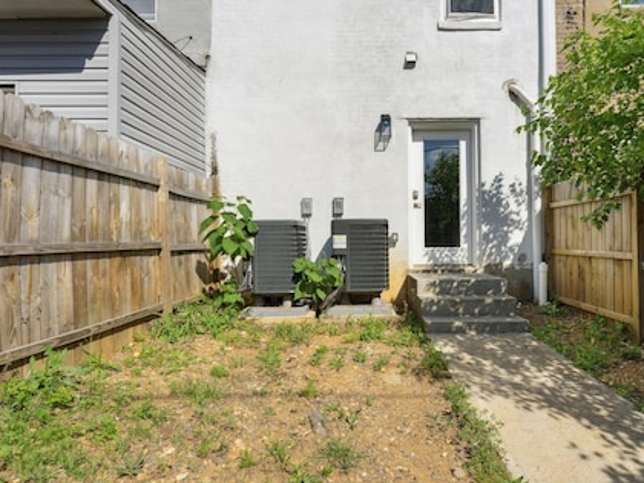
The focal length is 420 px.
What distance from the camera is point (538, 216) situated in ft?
18.6

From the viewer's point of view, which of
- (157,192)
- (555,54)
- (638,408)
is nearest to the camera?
(638,408)

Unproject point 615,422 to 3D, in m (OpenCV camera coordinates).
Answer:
(1.85, 1.14, 2.43)

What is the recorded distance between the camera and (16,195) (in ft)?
9.94

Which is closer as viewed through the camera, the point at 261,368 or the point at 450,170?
the point at 261,368

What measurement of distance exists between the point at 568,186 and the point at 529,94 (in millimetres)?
1536

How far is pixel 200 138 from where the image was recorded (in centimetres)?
624

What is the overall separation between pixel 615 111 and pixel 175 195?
468 cm

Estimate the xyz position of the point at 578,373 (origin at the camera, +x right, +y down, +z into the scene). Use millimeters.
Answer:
(2110, 1082, 3208)

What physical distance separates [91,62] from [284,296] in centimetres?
344

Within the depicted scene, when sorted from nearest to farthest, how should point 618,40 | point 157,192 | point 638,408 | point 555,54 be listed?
point 638,408 → point 618,40 → point 157,192 → point 555,54

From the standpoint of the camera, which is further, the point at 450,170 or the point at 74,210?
the point at 450,170

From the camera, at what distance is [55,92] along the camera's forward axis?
16.8 ft

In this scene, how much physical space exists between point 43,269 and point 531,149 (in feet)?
18.9

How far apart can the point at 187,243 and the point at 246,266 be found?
0.85 metres

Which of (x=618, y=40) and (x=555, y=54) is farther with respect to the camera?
(x=555, y=54)

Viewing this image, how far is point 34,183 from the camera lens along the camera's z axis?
3169 mm

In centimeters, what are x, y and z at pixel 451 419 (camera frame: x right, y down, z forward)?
(83, 113, 259)

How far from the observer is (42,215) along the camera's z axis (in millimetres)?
3232

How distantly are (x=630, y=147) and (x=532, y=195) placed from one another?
230 centimetres

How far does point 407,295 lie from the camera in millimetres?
5693

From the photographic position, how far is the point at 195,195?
5.61m

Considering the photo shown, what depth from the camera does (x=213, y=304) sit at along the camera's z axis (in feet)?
17.5
